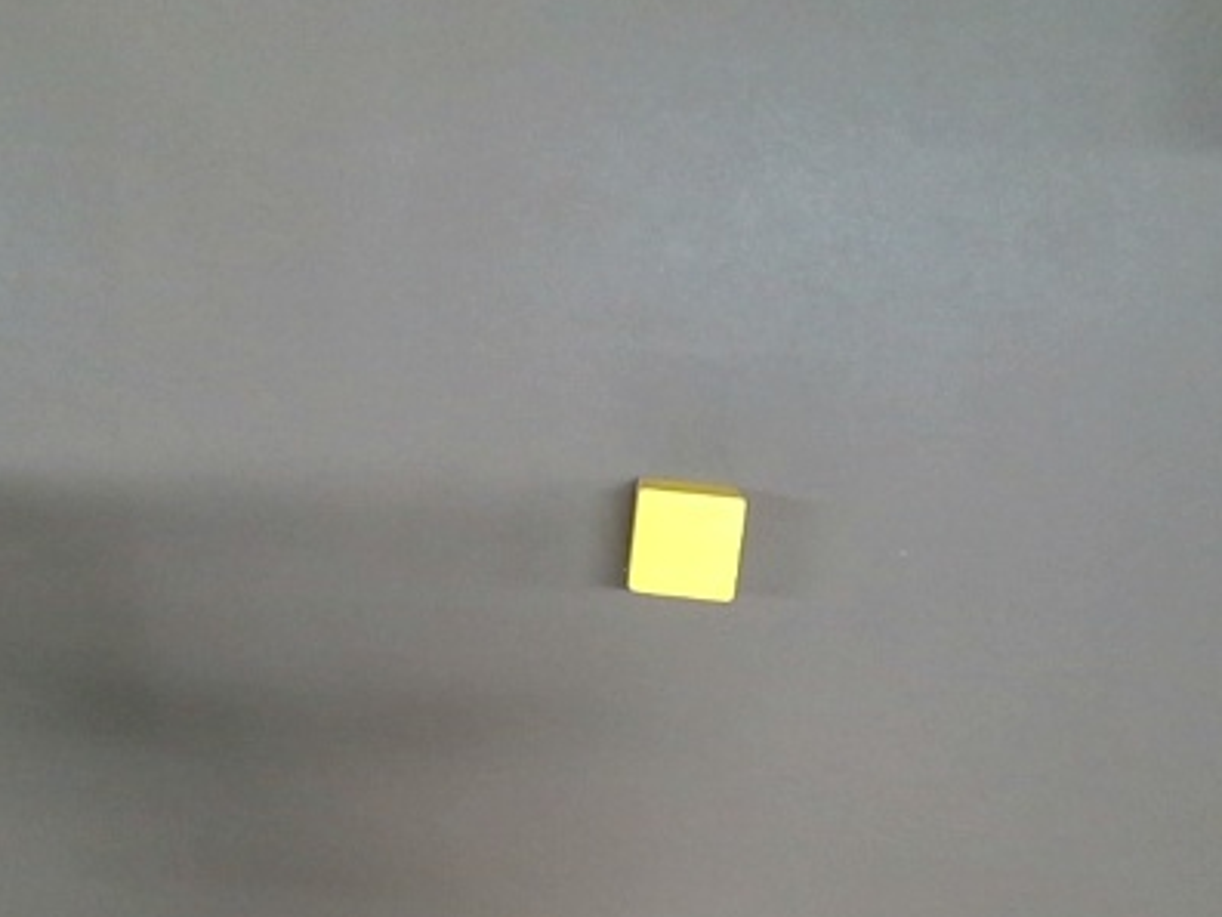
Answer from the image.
the yellow block how wide
Report lengths in mm.

49 mm

